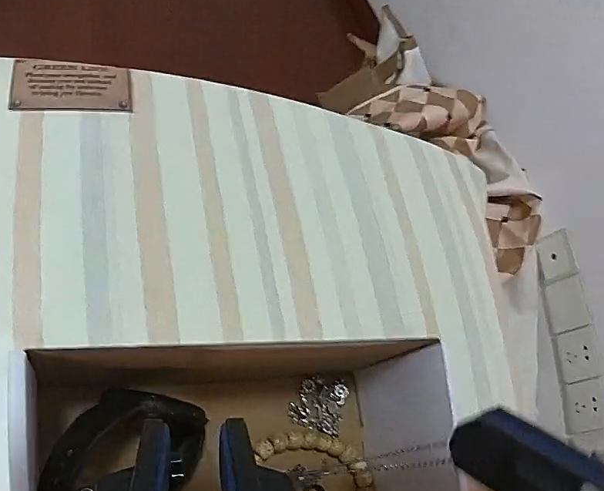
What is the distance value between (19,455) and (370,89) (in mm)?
815

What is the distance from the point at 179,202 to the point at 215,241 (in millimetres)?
29

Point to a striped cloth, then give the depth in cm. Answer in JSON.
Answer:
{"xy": [31, 248], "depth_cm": 20.1}

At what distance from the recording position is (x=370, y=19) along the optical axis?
4.096 feet

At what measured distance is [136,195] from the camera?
24.0cm

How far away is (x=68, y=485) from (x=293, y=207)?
0.201 meters

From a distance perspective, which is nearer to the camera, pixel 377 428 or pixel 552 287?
pixel 377 428

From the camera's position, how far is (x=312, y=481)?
0.717 feet

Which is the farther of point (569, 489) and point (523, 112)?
point (523, 112)

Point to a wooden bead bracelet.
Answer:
(363,479)

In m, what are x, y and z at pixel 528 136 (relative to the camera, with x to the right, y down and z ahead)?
(0.448, -0.218, 0.833)

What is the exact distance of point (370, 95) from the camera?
0.807 m

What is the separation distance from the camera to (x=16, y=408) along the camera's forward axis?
0.113 m

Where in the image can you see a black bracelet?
[109, 425]

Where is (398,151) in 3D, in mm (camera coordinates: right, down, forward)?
(78, -74, 364)

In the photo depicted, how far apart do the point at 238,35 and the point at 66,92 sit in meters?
0.890

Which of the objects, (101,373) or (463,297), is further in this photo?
(463,297)

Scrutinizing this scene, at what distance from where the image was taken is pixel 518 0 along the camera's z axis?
0.811 m

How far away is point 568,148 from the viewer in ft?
2.478

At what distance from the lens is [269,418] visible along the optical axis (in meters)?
0.223
